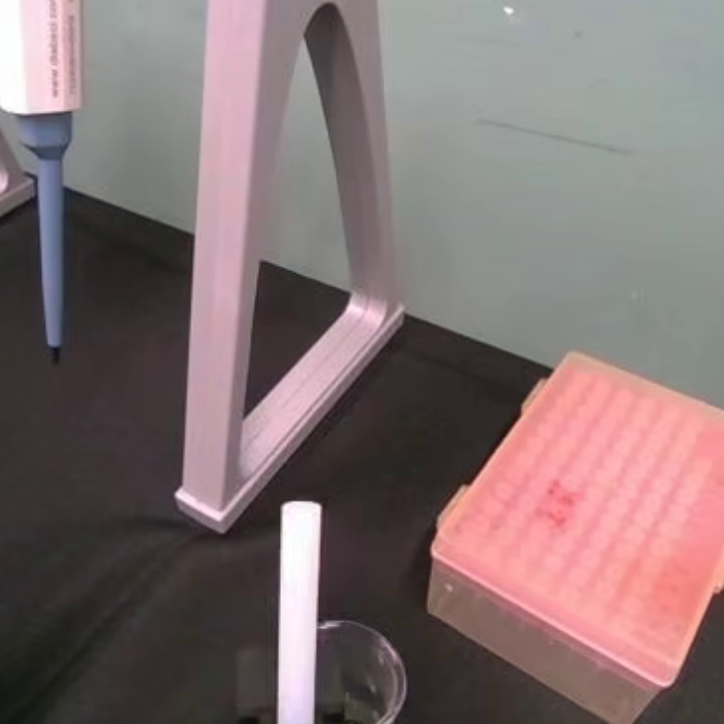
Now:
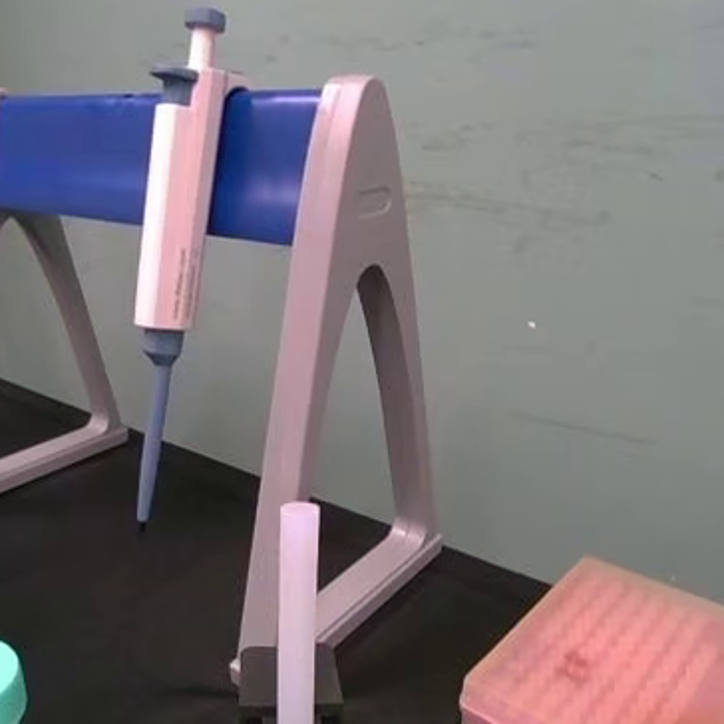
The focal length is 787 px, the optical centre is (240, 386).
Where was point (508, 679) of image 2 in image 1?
[485, 521]
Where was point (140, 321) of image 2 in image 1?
[8, 106]
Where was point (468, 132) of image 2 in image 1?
out of view
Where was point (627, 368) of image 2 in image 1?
[617, 65]
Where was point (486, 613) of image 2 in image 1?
[452, 399]
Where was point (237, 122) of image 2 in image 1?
out of view
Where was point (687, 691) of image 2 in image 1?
[678, 523]
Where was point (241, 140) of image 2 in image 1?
out of view
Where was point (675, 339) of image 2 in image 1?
[680, 26]
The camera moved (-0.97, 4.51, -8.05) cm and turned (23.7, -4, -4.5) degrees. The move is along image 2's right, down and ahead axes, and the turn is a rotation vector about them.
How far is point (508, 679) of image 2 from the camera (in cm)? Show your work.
In image 1: (485, 521)
Lens distortion: small
Without the rotation = (485, 521) rotated by (-23.7, 4, 4.5) degrees = (572, 943)
Parallax in y = 943 - 679 = 264 px
Pixels from centre = 943 - 386 = 557 px
Depth = (focal length * move down - pixels from centre * move ahead) / parallax = (787 * 4.51 - 557 * (-8.05)) / 264 = (3549.37 - (-4483.85)) / 264 = 8033.22 / 264 = 30.4 cm
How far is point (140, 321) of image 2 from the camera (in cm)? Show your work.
In image 1: (8, 106)
Lens distortion: small
Without the rotation = (8, 106) rotated by (-23.7, 4, 4.5) degrees = (87, 430)
Parallax in y = 430 - 321 = 109 px
Pixels from centre = 430 - 386 = 44 px
Depth = (focal length * move down - pixels from centre * move ahead) / parallax = (787 * 4.51 - 44 * (-8.05)) / 109 = (3549.37 - (-354.2)) / 109 = 3903.57 / 109 = 35.8 cm
